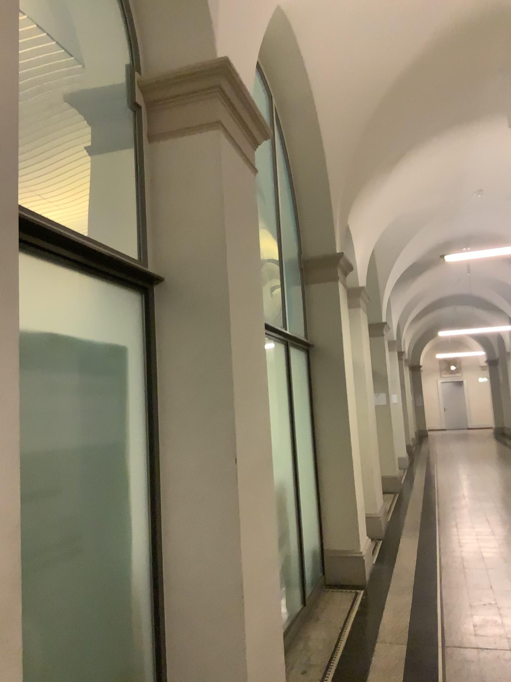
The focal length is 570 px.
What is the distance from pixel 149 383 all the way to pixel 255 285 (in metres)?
0.62

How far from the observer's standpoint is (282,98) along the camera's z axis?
4.95m

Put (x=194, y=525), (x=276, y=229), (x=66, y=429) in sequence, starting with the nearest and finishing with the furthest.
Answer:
(x=66, y=429) < (x=194, y=525) < (x=276, y=229)

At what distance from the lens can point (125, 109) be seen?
7.66 feet

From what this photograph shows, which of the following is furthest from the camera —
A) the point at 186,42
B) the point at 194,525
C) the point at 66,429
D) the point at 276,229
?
the point at 276,229

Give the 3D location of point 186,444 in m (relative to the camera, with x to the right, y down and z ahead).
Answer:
(-0.27, 0.45, 2.29)

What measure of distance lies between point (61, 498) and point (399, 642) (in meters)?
2.99

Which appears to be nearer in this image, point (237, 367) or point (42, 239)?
point (42, 239)

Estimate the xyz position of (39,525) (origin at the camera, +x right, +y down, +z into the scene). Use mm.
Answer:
(-608, 542, 1614)

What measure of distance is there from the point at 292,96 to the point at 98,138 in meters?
3.23

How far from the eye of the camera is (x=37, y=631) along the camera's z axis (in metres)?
1.57

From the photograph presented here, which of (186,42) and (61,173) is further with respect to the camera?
(186,42)

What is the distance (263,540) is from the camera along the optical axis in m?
2.49

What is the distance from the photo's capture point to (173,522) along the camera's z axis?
227 centimetres

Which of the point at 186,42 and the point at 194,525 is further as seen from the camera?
the point at 186,42

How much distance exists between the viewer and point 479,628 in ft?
12.8

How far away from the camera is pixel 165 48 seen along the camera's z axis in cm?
245

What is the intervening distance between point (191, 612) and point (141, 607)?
197 millimetres

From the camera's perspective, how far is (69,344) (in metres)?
1.82

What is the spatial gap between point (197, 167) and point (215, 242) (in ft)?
1.12

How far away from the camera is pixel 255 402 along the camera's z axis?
2516 mm

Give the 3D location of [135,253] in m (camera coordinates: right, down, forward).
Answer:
(-0.50, -0.34, 2.39)

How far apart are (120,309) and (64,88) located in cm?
79
